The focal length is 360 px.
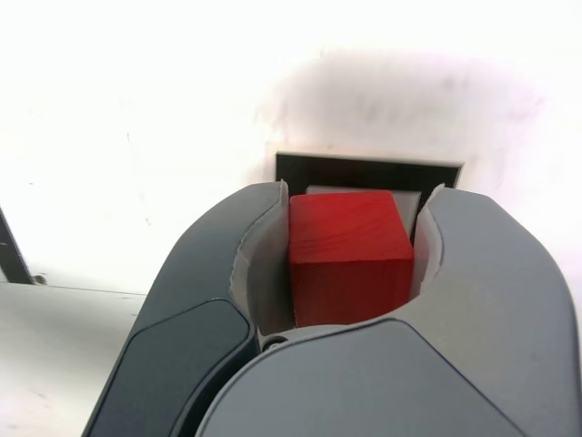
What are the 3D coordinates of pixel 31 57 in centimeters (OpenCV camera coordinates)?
(-12.5, -7.8, 17.1)

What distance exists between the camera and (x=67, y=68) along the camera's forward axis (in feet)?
0.565

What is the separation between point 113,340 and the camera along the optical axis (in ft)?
0.902

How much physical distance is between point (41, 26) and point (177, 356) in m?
0.178

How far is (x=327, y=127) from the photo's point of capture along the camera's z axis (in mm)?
178

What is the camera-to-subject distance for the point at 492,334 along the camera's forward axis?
0.059 meters

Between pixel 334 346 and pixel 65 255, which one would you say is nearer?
pixel 334 346

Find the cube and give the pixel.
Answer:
(350, 254)

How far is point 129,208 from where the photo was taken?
0.692ft

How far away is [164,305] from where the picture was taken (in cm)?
7.6

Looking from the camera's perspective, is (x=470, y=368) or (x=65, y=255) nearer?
(x=470, y=368)

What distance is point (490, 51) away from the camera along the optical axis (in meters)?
0.156

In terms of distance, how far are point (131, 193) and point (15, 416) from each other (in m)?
0.304

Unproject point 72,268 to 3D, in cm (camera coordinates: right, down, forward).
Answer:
(-14.6, 3.3, 23.9)

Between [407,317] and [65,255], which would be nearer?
[407,317]

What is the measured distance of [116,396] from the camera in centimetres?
6.1

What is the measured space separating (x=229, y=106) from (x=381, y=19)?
7.9 cm

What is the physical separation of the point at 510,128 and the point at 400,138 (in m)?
0.053
